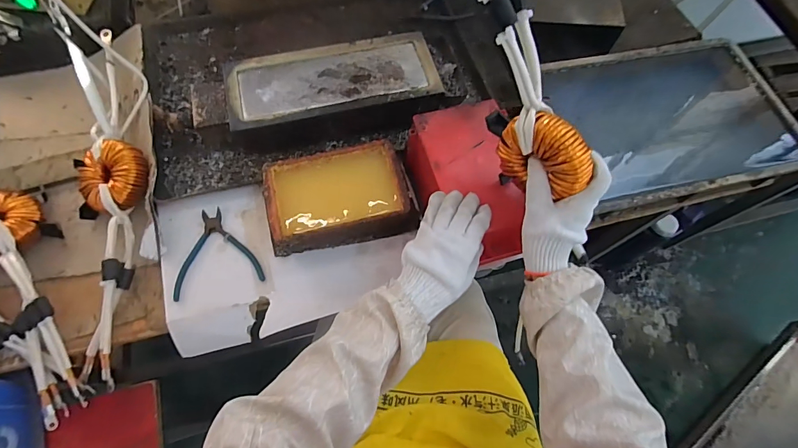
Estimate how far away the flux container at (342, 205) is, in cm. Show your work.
Edge pixels: (266, 216), (410, 185)
Real span across the line of sight ~ 22.8 cm
Span in pixels = sqrt((410 - 266)**2 + (216 - 185)**2) = 147 px
Focal length ~ 390 px
Depth = focal length * real span / span in pixels = 390 * 22.8 / 147 = 60.5 cm
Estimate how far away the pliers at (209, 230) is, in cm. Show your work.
Edge pixels: (219, 208), (174, 301)
Real span across the line of sight ~ 15.8 cm
Span in pixels = sqrt((219 - 174)**2 + (301 - 208)**2) = 103 px
Depth = focal length * real span / span in pixels = 390 * 15.8 / 103 = 59.8 cm
